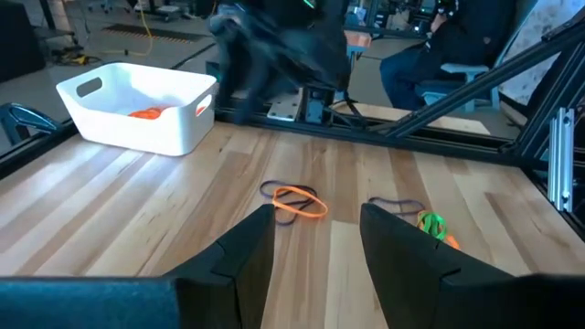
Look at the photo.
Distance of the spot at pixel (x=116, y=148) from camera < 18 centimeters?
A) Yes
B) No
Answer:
B
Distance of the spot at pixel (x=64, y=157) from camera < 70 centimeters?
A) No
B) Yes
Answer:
B
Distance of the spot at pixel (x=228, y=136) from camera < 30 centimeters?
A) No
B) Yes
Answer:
A
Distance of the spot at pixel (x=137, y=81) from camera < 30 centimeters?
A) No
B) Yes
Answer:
A
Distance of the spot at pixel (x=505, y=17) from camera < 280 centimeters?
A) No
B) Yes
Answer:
B
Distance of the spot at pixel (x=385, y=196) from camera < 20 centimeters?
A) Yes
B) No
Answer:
B
